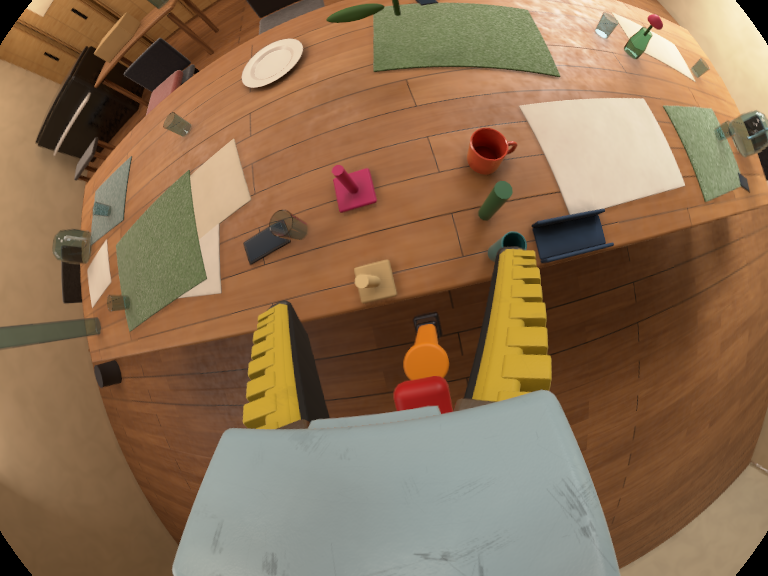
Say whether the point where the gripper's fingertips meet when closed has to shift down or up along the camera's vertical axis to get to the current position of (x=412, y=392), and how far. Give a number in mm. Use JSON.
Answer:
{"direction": "down", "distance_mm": 75}

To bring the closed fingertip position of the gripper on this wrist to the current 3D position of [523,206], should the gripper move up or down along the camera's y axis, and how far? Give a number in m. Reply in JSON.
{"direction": "up", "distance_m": 0.208}

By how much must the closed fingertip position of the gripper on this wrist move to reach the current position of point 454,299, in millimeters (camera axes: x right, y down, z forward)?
(361, 54, 1253)

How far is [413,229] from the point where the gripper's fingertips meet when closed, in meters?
0.532

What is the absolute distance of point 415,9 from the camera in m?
0.618

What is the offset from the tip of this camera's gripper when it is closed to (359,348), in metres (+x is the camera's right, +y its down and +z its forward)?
(-0.140, 0.328, 1.340)

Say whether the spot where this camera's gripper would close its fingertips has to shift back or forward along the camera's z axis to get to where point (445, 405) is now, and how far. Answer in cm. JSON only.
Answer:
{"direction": "forward", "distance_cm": 5.5}

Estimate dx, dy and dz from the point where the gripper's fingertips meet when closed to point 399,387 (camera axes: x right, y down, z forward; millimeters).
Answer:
(7, 74, 67)

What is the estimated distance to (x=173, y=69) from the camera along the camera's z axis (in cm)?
112.4

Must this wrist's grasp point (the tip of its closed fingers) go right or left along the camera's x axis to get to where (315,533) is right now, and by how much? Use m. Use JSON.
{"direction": "left", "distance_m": 0.017}

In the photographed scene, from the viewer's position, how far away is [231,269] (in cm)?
73.7

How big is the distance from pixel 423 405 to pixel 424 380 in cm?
2.0

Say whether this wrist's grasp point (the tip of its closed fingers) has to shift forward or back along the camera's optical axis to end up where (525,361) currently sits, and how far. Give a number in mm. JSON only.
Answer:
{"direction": "back", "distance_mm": 77}

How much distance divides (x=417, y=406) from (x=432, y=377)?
26 millimetres

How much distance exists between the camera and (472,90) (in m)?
0.611

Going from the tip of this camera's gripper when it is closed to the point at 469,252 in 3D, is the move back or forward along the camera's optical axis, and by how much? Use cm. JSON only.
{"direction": "forward", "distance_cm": 48.7}

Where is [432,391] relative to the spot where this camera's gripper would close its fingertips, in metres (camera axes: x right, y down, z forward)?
(0.031, 0.073, 0.056)

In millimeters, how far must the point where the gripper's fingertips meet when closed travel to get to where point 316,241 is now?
591

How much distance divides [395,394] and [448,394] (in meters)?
0.042

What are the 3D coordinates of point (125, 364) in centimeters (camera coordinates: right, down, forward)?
(-277.6, 82.2, 192.5)
